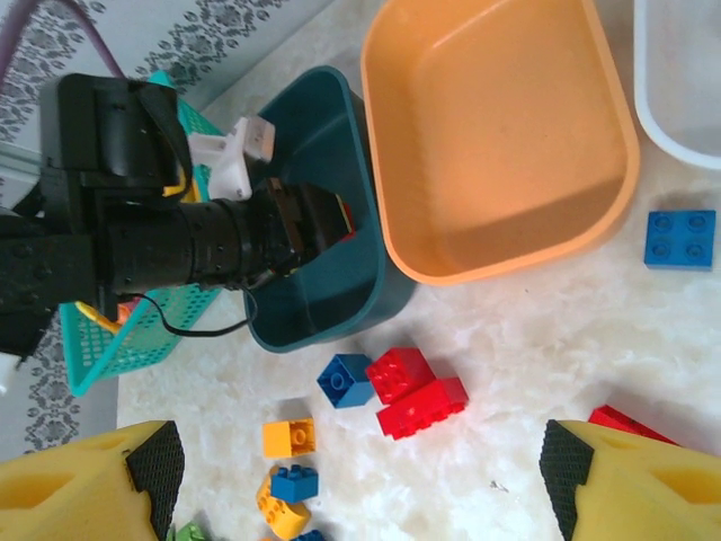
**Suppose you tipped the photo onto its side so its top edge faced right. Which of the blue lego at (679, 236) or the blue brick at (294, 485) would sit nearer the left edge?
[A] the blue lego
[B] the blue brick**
[B] the blue brick

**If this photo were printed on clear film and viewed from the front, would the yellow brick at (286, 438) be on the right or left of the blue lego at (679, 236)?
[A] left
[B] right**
[A] left

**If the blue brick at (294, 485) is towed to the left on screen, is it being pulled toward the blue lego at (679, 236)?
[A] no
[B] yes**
[A] no

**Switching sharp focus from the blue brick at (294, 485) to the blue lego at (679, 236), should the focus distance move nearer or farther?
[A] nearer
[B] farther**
[A] nearer

